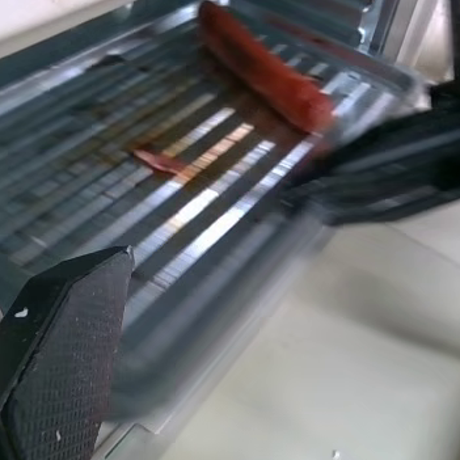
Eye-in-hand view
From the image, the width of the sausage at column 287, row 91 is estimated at 1.9 cm.
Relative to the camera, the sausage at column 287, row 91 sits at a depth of 23.7 cm.
